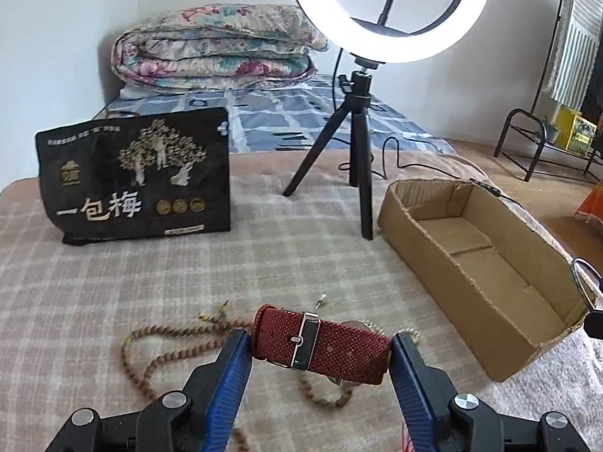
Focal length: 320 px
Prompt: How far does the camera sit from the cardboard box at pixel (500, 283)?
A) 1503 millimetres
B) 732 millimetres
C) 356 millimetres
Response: C

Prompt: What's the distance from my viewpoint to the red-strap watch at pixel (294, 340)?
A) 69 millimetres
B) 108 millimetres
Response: B

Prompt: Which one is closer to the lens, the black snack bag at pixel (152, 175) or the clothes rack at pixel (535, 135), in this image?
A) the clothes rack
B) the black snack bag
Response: B

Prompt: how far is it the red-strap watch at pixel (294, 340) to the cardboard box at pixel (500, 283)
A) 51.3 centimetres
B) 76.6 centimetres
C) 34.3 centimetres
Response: C

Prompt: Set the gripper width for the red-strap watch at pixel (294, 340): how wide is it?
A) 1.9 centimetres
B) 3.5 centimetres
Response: A

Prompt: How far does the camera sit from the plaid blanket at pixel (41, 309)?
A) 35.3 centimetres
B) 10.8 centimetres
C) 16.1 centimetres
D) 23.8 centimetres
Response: D

